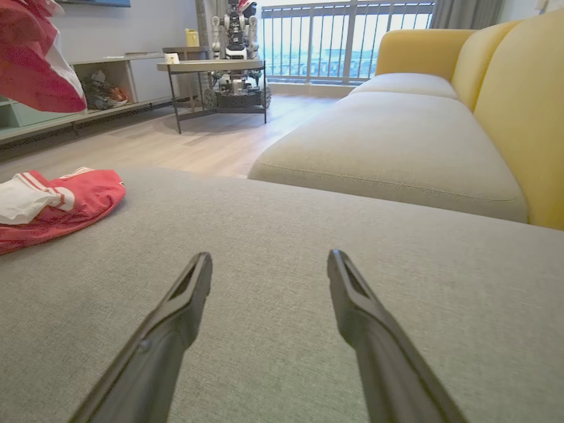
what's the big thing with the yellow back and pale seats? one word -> sofa
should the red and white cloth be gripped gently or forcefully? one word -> gently
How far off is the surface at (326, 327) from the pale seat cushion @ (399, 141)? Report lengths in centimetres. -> roughly 59.9 cm
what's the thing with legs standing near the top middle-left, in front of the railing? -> it's a small table with thin dark legs.
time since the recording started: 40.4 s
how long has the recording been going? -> 40.4 seconds
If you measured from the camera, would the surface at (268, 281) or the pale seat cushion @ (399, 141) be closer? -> the surface at (268, 281)
